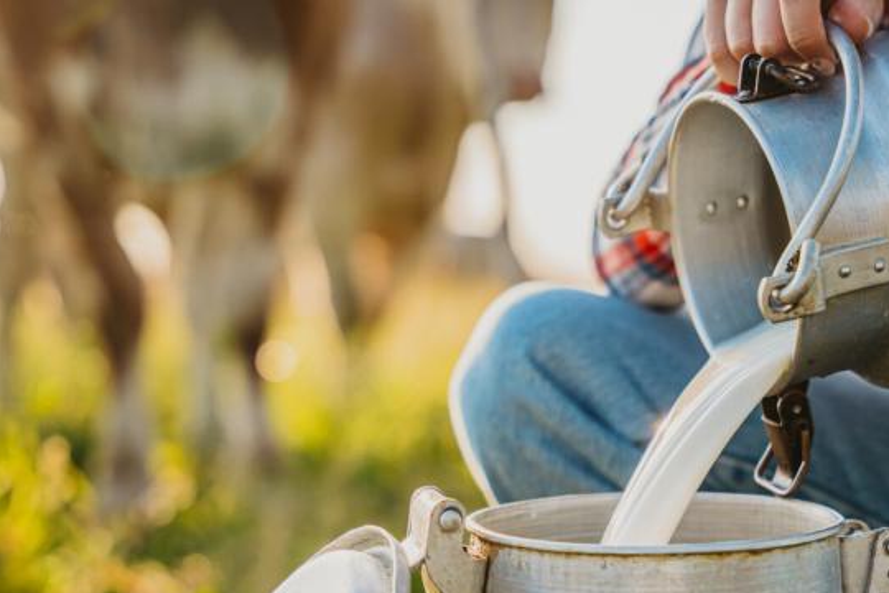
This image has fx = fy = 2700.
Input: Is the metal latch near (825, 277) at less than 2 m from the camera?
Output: Yes
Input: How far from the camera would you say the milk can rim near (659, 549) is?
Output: 1.120 m
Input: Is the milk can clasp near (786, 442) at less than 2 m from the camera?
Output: Yes
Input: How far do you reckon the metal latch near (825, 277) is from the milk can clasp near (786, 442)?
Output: 0.129 m
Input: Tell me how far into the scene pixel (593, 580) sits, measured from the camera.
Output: 1.125 m
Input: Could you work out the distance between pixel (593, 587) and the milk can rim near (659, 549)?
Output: 0.032 m
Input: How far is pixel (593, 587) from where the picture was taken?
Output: 1.125 m
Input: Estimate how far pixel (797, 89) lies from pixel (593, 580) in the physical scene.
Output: 0.252 m
